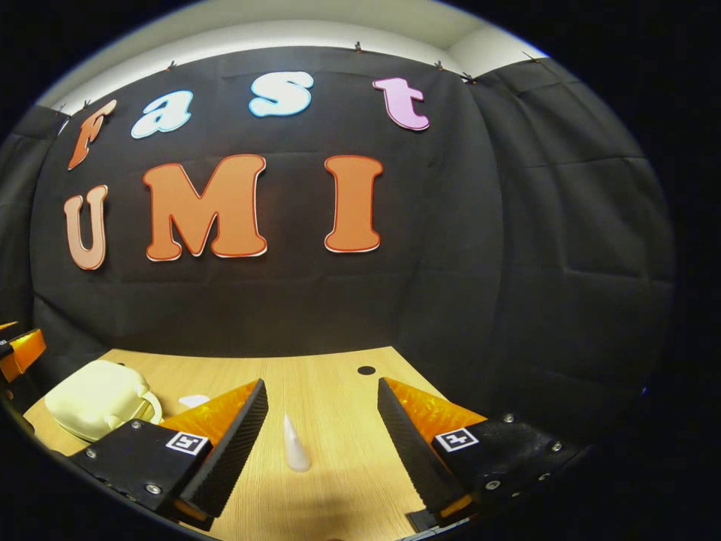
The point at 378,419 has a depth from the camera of 16.7in.
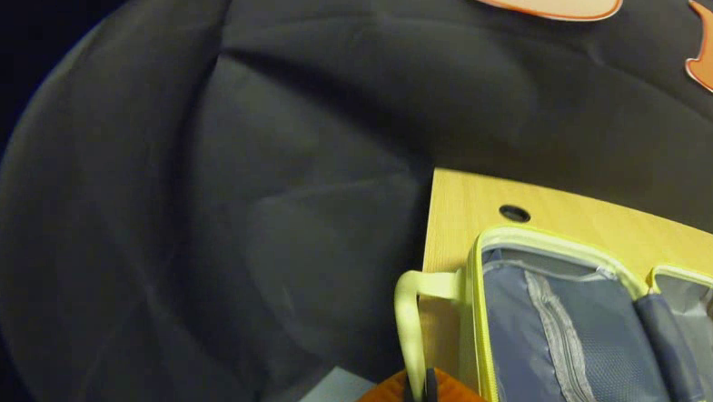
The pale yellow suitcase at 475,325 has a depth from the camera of 6.0in.
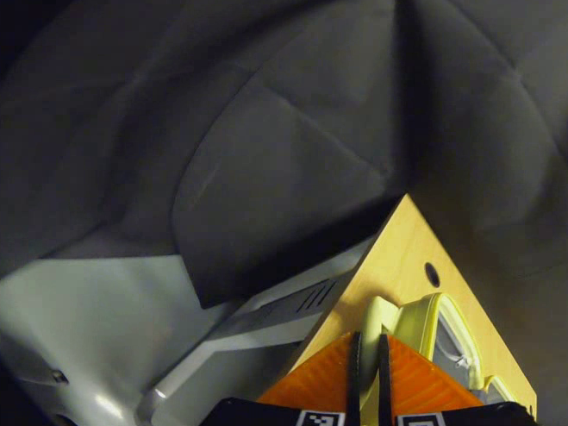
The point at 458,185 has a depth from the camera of 19.3in.
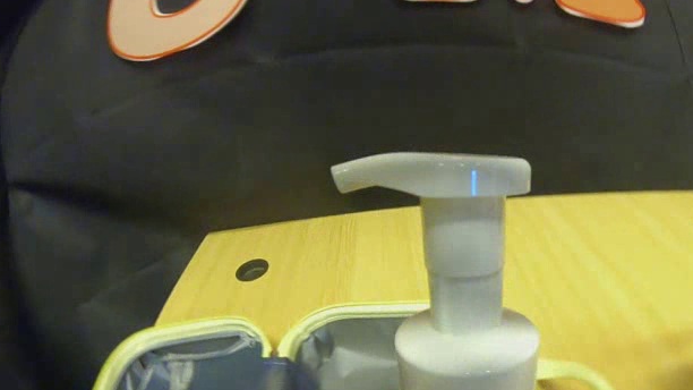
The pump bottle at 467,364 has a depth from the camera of 3.1in.
